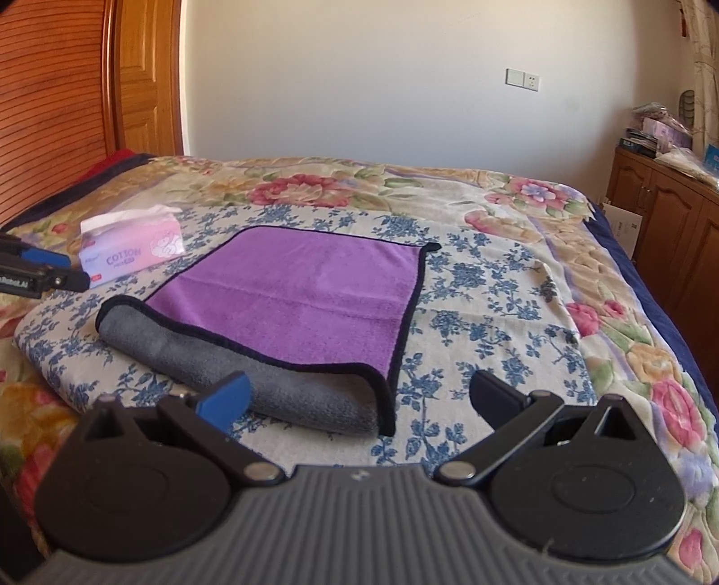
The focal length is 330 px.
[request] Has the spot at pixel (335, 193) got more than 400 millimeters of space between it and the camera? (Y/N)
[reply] Y.
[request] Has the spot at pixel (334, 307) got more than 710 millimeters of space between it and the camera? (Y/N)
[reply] N.
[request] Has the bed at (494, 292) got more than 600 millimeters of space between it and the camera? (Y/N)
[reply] N.
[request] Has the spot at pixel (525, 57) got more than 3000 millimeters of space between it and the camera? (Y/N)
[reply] N.
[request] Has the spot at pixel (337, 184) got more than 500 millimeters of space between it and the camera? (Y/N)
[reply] Y.
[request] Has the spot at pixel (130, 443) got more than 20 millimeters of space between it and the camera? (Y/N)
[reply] Y.
